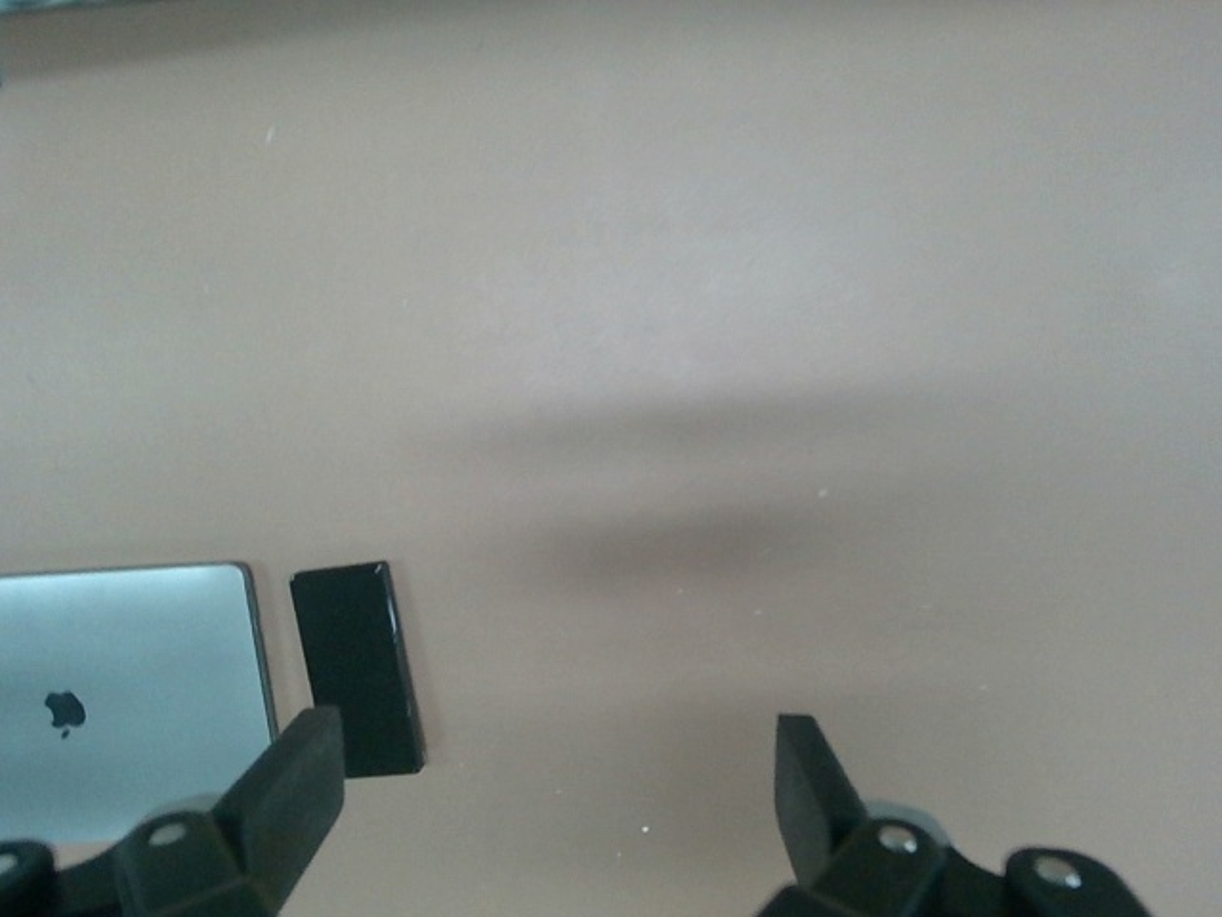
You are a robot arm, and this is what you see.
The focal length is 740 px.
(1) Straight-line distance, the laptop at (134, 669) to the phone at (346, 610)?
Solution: The distance from the laptop at (134, 669) to the phone at (346, 610) is 16.9 centimeters.
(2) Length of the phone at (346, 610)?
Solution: Measured end to end, the phone at (346, 610) is approximately 15.8 centimeters.
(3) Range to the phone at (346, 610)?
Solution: The distance between the lens and the phone at (346, 610) is 52.1 centimeters.
